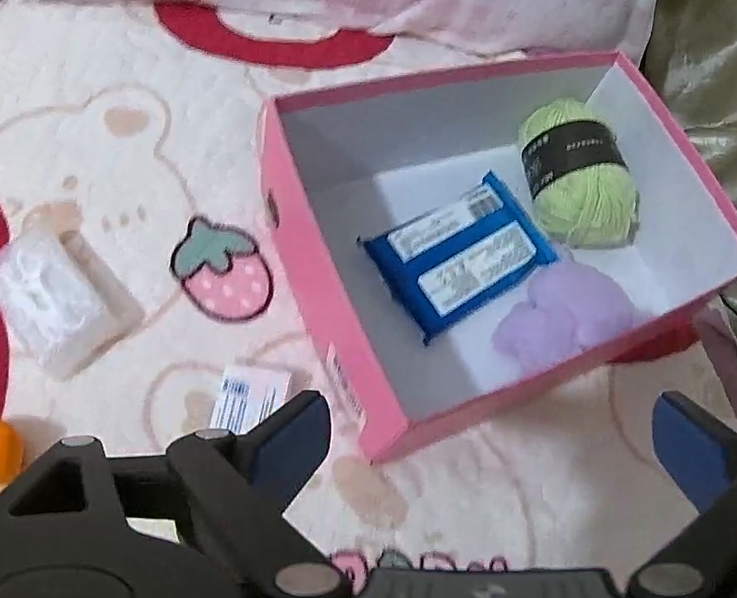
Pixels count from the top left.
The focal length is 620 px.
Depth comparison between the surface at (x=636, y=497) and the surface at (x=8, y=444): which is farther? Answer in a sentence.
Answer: Of the surface at (x=636, y=497) and the surface at (x=8, y=444), the one with the larger depth is the surface at (x=636, y=497).
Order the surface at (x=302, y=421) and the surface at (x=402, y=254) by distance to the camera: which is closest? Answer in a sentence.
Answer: In the comparison between the surface at (x=302, y=421) and the surface at (x=402, y=254), the closer to the camera is the surface at (x=302, y=421).
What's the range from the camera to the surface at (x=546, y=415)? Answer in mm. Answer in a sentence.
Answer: The z-distance from the camera to the surface at (x=546, y=415) is 404 mm.
